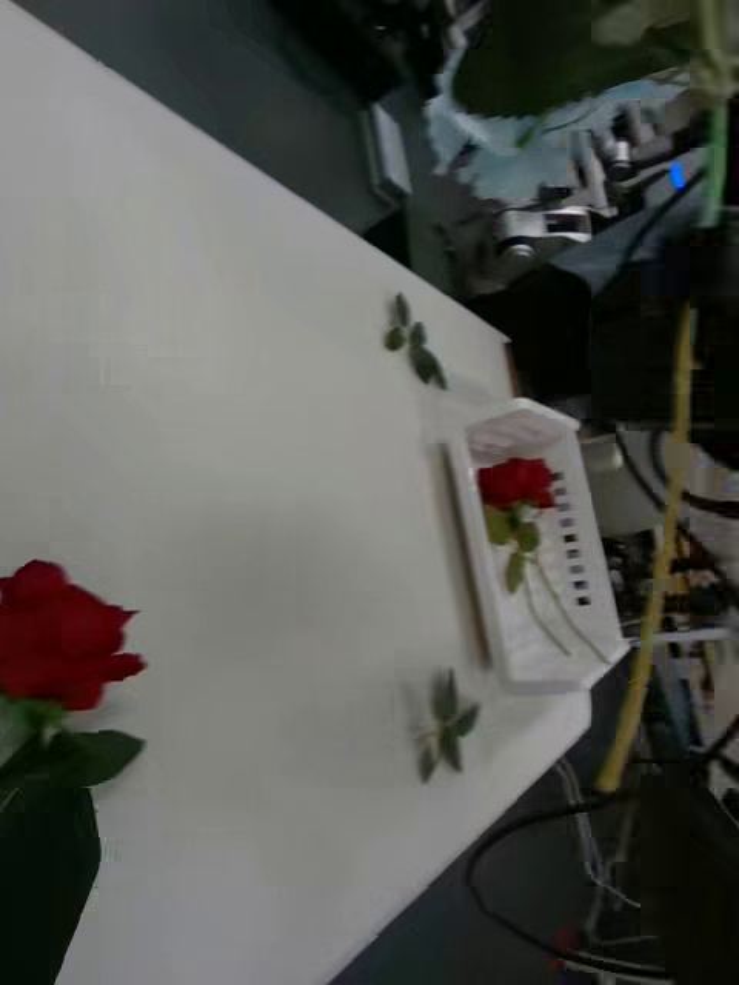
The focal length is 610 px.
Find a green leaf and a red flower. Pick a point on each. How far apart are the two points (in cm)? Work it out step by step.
Green leaf: at (499, 528), depth ≈ 82.3 cm
Red flower: at (46, 634), depth ≈ 28.7 cm
Gap in the image plane ≈ 33.5 cm
Depth gap = 82.3 − 28.7 = 53.6 cm
Straight-line distance = √(gap in the image plane² + depth gap²) = √(33.5² + 53.6²) = 63.2 cm
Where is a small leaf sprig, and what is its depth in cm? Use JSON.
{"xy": [404, 330], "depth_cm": 80.1}
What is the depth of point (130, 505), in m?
0.408
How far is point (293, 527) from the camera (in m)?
0.538
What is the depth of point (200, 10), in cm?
185.9
